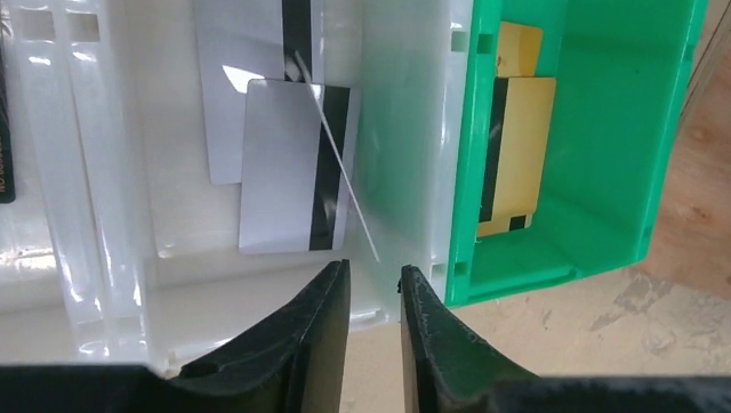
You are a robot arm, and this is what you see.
> The spot at (x=402, y=56): less than 100 mm from camera?
1) Yes
2) No
2) No
> What's the distance between the green tray at (x=605, y=110) and the white tray at (x=411, y=87)?
1) 77 mm
2) 122 mm
2) 122 mm
> depth of the spot at (x=9, y=47)
1) 131 mm
2) 186 mm
3) 265 mm
2) 186 mm
> Need depth of the white tray at (x=411, y=87) from the camera.
1) 37 mm
2) 64 mm
3) 110 mm
4) 188 mm
4) 188 mm
